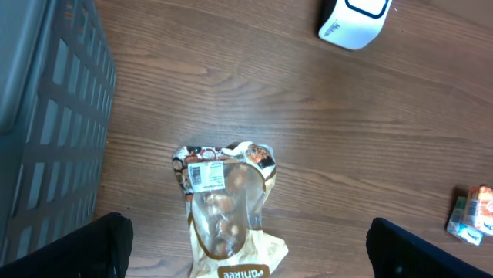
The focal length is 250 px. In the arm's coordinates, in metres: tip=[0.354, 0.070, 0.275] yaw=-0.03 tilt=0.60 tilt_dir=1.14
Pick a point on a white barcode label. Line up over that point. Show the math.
White barcode label: at (206, 173)
Spot straight below the gripper: (198, 181)
Offset right in the image ≈ 0.010 m
Offset up in the image ≈ 0.011 m
Image right, in the arm's axes = (cos(yaw), sin(yaw)) = (cos(-0.03), sin(-0.03)) = (1.000, -0.030)
Image up, in the arm's axes = (-sin(yaw), cos(yaw)) = (0.030, 1.000)
Move = offset right × image right + offset up × image up = 0.010 × (1.000, -0.030) + 0.011 × (0.030, 1.000) = (0.010, 0.011) m
New position = tip + move = (0.354, 0.070) + (0.010, 0.011) = (0.364, 0.081) m
Distance to move = √(0.010² + 0.011²) = 0.015 m
Lined up already (within 0.02 m)? 0.015 < 0.02, so yes
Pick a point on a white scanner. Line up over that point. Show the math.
White scanner: at (353, 18)
Spot straight below the gripper: (198, 181)
Offset right in the image ≈ 0.224 m
Offset up in the image ≈ 0.248 m
Image right, in the arm's axes = (cos(yaw), sin(yaw)) = (cos(-0.03), sin(-0.03)) = (1.000, -0.030)
Image up, in the arm's axes = (-sin(yaw), cos(yaw)) = (0.030, 1.000)
Move = offset right × image right + offset up × image up = 0.224 × (1.000, -0.030) + 0.248 × (0.030, 1.000) = (0.231, 0.241) m
New position = tip + move = (0.354, 0.070) + (0.231, 0.241) = (0.585, 0.311) m
Distance to move = √(0.231² + 0.241²) = 0.334 m
Lined up already (within 0.02 m)? 0.334 ≥ 0.02, so no
